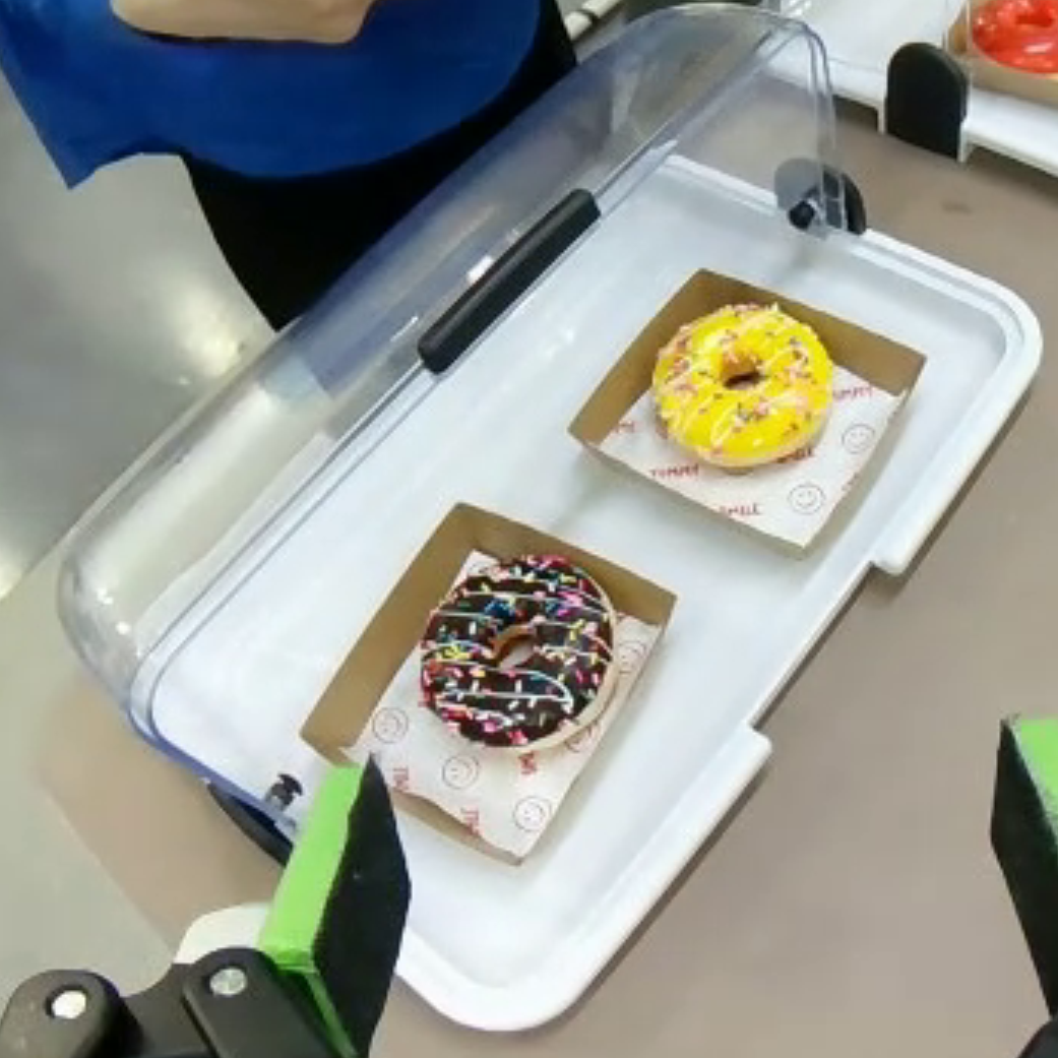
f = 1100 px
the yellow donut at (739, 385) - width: 0.091 meters.
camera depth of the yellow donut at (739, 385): 0.573 meters.
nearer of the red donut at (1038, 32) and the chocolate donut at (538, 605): The chocolate donut.
